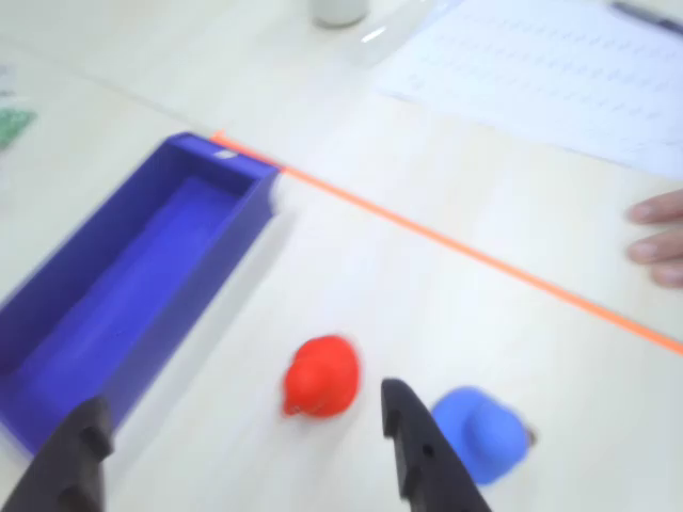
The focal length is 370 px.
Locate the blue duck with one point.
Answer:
[481, 431]

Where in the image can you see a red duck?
(320,374)

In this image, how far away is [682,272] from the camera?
24.0 centimetres

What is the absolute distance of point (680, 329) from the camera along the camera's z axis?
0.767 feet
